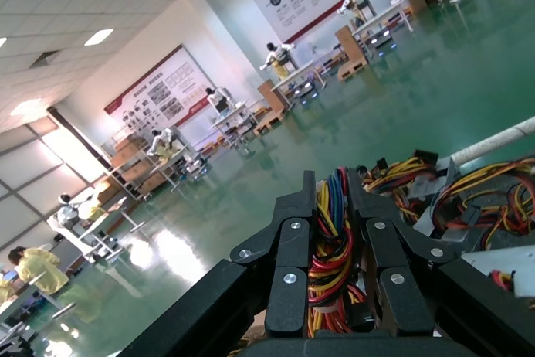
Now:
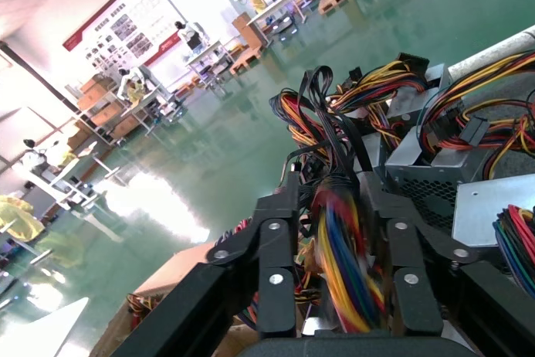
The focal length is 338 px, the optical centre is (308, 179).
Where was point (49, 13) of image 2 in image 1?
[95, 82]
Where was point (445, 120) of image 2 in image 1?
[449, 207]
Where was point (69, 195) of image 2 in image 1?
[95, 248]
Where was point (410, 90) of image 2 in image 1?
[424, 177]
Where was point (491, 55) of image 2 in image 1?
[489, 144]
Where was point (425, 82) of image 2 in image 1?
[436, 172]
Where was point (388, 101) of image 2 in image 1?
[408, 185]
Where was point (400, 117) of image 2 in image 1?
[417, 198]
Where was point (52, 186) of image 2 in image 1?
[80, 239]
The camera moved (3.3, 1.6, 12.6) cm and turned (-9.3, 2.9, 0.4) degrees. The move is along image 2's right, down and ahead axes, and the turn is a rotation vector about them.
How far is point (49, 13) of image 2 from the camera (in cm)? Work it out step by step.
Same point in image 1: (95, 82)
Lens distortion: small
With the camera's turn undone = (95, 82) rotated by (9.3, -2.9, -0.4) degrees = (54, 16)
Parallax in x = 54 - 49 = 5 px, too small to triangulate
Estimated depth: about 664.9 cm
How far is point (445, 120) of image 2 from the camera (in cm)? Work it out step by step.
Same point in image 1: (449, 207)
Lens distortion: small
With the camera's turn undone = (449, 207) rotated by (9.3, -2.9, -0.4) degrees = (429, 151)
Parallax in y = 151 - 120 = 31 px
Pixels from centre = 151 - 179 = -28 px
Depth = (focal length * move down - pixels from centre * move ahead) / parallax = (338 * 1.6 - (-28) * 12.6) / 31 = (540.8 - (-352.8)) / 31 = 893.6 / 31 = 28.8 cm
